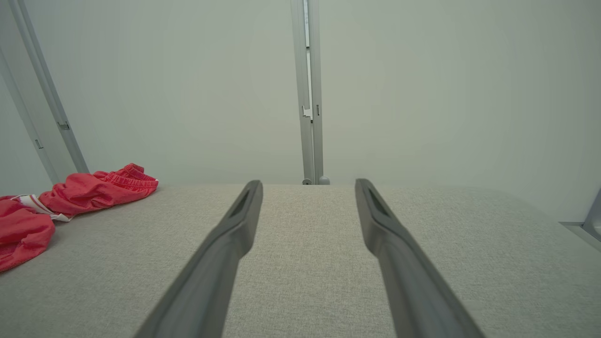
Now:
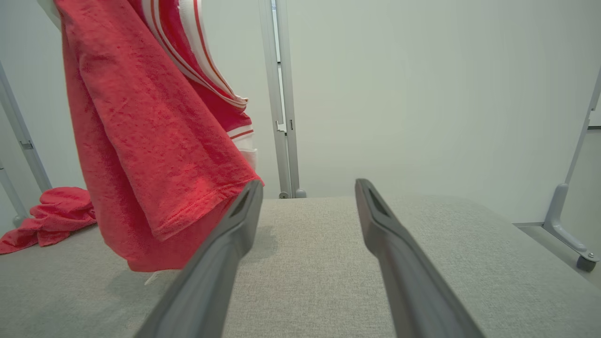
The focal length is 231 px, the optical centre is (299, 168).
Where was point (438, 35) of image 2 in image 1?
[481, 16]
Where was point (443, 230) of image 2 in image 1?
[482, 224]
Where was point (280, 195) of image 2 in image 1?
[303, 182]
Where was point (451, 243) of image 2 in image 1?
[492, 238]
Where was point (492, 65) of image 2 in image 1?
[540, 49]
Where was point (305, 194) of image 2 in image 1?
[329, 181]
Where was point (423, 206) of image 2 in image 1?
[459, 198]
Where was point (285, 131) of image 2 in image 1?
[311, 118]
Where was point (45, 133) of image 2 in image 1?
[81, 115]
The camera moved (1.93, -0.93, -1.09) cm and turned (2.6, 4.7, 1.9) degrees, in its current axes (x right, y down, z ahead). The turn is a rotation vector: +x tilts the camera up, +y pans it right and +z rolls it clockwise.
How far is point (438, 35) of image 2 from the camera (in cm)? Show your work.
In image 1: (481, 16)
Lens distortion: too large to triangulate
Depth ≈ 67.6 cm
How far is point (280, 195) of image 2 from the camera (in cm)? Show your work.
In image 1: (303, 182)
Lens distortion: small
Without the rotation = (303, 182) rotated by (-2.6, -4.7, -1.9) degrees = (285, 193)
Parallax in x = 285 - 280 = 5 px, too small to triangulate
Depth ≈ 87.8 cm
